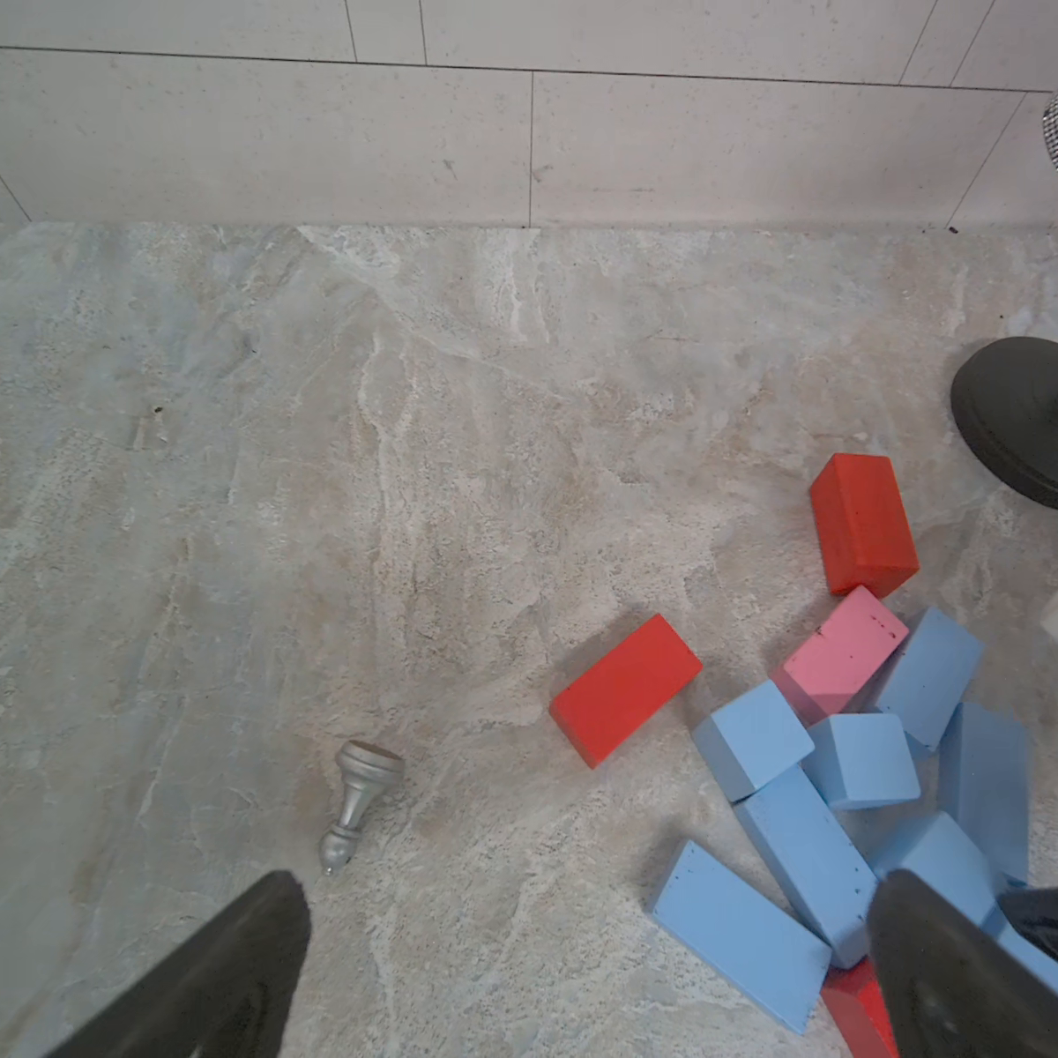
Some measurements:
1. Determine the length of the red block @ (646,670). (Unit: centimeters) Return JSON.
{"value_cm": 5.9}
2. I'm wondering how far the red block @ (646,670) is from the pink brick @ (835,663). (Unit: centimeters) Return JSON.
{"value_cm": 8.1}
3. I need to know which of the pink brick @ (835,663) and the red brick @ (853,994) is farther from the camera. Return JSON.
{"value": "pink brick"}
